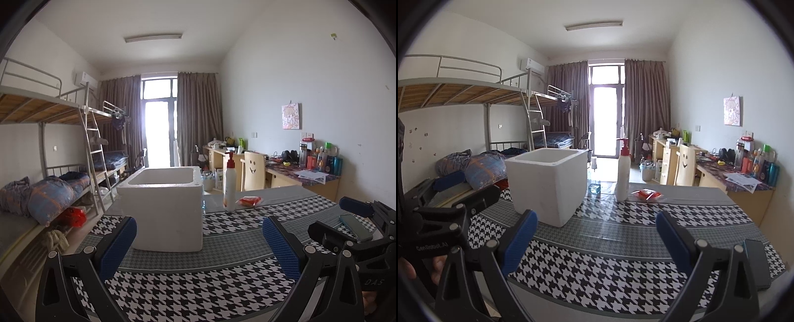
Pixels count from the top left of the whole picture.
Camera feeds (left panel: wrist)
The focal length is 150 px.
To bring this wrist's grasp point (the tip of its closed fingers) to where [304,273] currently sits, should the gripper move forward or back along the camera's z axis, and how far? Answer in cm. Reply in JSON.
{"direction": "back", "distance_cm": 8.5}

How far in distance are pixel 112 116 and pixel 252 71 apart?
2.676 m

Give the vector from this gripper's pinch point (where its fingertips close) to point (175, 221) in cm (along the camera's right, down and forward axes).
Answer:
(-4.6, 6.2, 15.8)

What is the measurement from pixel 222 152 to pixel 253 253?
2088 millimetres

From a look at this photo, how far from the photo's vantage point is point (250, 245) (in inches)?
12.82

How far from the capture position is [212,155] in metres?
2.902

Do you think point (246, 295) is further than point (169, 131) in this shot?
No

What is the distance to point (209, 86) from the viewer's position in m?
3.637

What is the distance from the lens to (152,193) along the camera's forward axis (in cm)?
27.2

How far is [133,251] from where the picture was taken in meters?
0.302

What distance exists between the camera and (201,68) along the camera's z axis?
347.9 centimetres

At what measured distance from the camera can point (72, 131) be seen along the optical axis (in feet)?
7.350

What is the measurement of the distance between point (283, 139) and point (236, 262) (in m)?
1.796

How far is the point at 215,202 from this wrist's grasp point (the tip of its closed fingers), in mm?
460

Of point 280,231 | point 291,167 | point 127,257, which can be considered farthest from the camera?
point 291,167

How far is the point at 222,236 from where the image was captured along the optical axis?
367 mm

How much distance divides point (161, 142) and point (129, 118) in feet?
3.508

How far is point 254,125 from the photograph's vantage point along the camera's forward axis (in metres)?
2.345

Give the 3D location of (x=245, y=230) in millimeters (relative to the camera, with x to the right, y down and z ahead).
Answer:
(128, 160, 387)

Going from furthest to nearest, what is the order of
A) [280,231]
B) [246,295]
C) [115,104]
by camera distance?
[115,104] > [246,295] > [280,231]

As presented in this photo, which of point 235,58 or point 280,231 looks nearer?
point 280,231

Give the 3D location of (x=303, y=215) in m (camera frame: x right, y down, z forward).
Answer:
(0.359, 0.148, 0.421)

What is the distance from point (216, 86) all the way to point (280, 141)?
9.195ft

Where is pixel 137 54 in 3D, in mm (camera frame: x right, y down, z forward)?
(-1477, -2846, 2633)

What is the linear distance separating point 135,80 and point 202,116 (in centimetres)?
210.5

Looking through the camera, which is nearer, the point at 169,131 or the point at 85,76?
the point at 85,76

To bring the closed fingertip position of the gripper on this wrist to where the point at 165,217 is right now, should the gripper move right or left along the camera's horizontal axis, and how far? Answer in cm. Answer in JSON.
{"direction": "left", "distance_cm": 6.7}
